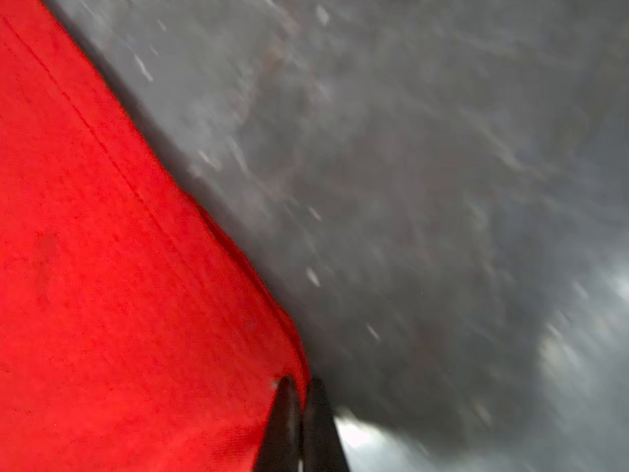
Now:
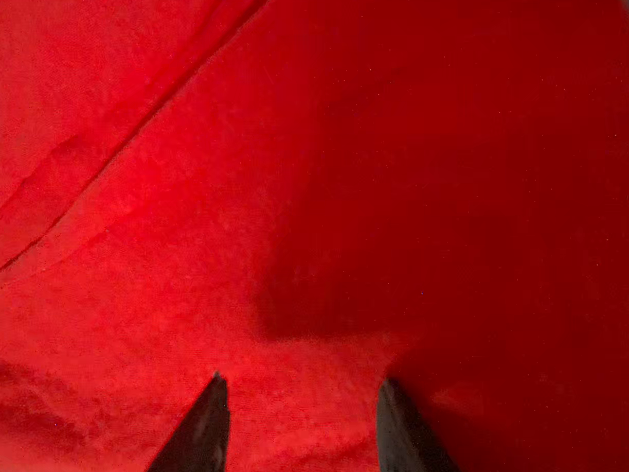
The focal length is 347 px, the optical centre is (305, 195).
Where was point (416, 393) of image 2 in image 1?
moved
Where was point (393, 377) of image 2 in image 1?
moved
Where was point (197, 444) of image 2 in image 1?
on the gripper
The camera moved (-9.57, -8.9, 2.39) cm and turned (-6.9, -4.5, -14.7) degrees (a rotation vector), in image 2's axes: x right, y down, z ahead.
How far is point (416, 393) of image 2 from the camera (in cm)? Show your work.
Same point in image 1: it moved, so can't triangulate
Depth ≈ 9.0 cm
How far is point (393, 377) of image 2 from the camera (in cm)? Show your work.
Same point in image 1: it moved, so can't triangulate
Depth ≈ 9.2 cm
